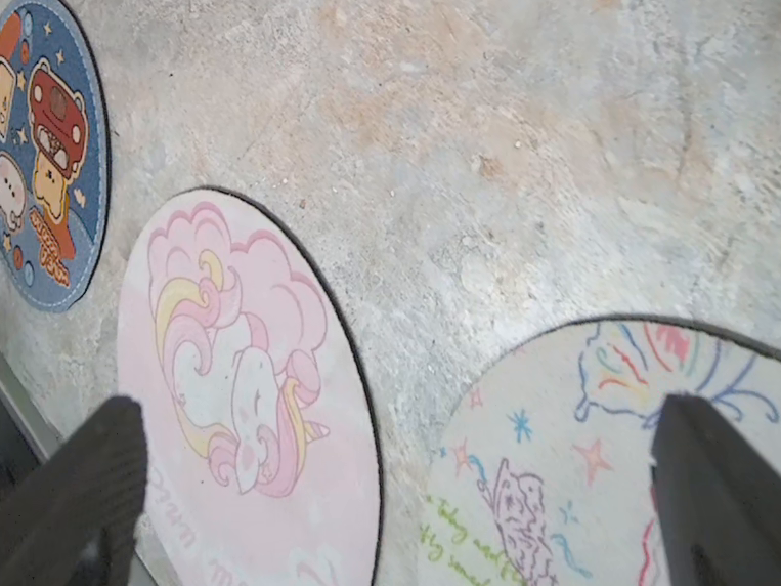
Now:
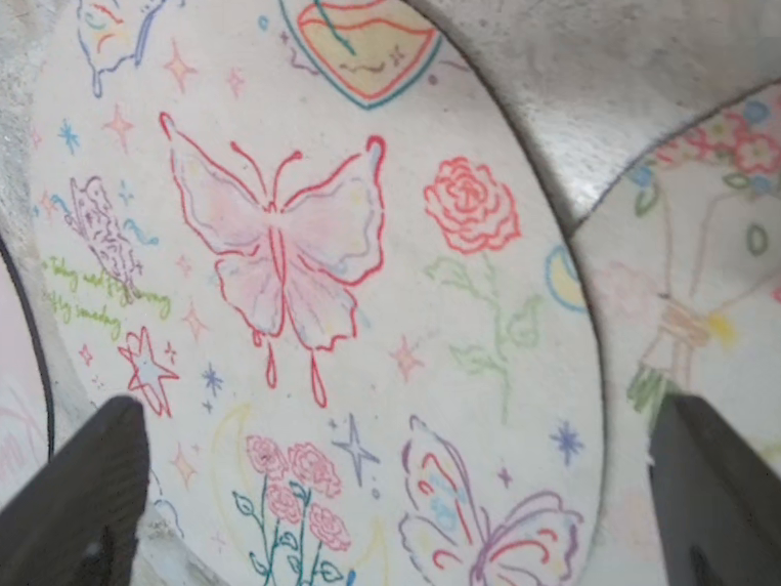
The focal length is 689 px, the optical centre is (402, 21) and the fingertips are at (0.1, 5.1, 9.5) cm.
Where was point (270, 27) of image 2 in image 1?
out of view
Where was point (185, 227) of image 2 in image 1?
out of view
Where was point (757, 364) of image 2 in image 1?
out of view
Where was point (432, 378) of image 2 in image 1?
out of view
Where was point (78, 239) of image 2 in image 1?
[485, 508]
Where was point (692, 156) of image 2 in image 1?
out of view
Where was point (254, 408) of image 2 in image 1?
out of view
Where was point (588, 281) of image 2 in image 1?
out of view
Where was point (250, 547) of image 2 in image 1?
out of view
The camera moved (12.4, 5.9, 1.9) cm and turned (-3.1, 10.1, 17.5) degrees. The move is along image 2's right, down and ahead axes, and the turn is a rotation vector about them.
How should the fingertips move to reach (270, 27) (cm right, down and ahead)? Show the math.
Match in image 1: out of view, so can't triangulate
Depth ~ 15.3 cm
Right of the camera = (x - centre x) * depth / focal length = (270 - 402) * 15.3 / 689 = -2.9 cm
Down from the camera = (y - centre y) * depth / focal length = (27 - 21) * 15.3 / 689 = 0.1 cm
Offset = (right, down, depth) - fingertips = (-2.9, 0.1, 15.3) - (0.1, 5.1, 9.5) = (-3.0, -5.0, 5.8) cm
Between the fingers? no
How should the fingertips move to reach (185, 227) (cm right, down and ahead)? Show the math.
Match in image 1: out of view, so can't triangulate
Depth ~ 18.3 cm
Right of the camera ~ -5.8 cm
Down from the camera ~ 5.1 cm
Offset = (right, down, depth) - fingertips = (-5.8, 5.1, 18.3) - (0.1, 5.1, 9.5) = (-5.9, 0.0, 8.8) cm
Between the fingers? no
